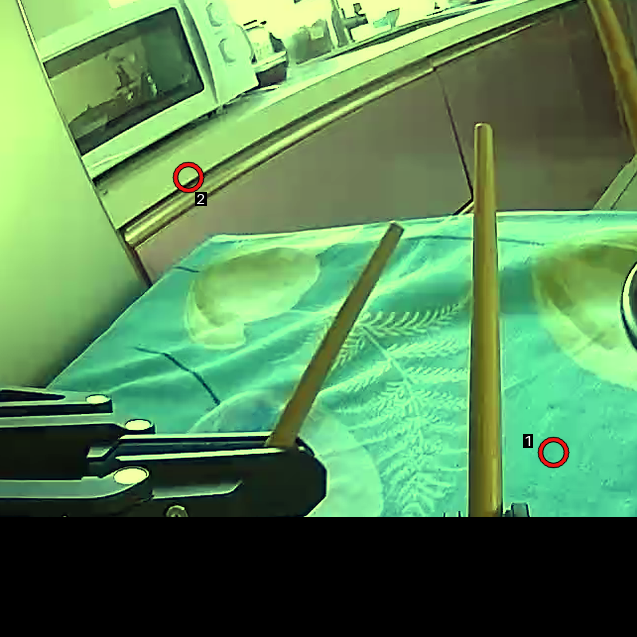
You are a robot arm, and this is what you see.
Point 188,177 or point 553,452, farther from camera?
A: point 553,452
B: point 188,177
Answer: B
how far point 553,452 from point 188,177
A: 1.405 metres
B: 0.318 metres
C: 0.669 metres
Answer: C
